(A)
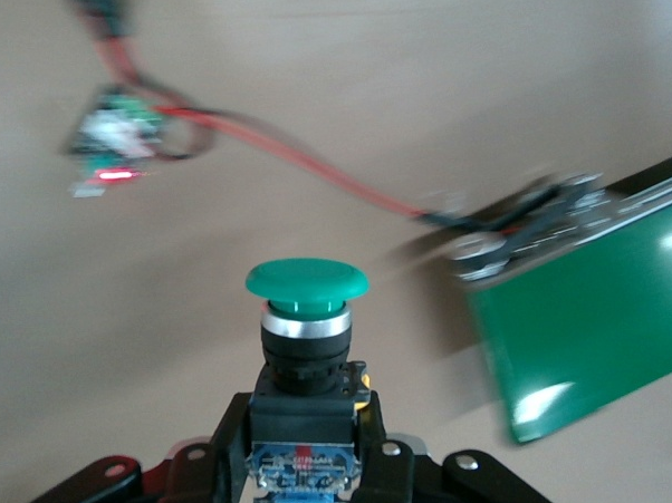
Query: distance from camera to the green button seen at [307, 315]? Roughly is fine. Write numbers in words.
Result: Thirteen centimetres
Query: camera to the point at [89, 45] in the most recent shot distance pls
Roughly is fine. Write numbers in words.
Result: Twenty-four centimetres
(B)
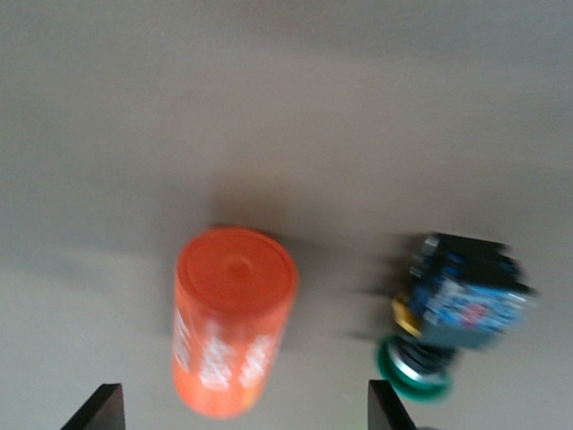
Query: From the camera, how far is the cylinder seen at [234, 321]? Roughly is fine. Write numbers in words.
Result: Fourteen centimetres
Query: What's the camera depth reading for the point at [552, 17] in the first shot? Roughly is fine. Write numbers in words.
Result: Thirty centimetres
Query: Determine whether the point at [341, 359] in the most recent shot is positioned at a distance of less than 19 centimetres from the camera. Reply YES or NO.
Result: NO
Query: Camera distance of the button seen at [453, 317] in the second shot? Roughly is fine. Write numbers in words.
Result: Sixteen centimetres
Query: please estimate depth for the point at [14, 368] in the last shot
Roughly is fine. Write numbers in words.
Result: Twenty-four centimetres
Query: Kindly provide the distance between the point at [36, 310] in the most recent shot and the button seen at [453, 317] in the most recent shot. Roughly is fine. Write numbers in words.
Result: Twenty centimetres
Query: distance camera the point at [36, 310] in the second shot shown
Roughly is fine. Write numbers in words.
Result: Twenty-one centimetres
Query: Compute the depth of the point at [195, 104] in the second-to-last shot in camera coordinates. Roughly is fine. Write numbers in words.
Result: Twenty-six centimetres
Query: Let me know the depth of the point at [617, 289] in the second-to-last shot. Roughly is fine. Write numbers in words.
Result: Thirty centimetres
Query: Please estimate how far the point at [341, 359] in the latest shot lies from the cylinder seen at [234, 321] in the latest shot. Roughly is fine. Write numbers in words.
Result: Eleven centimetres
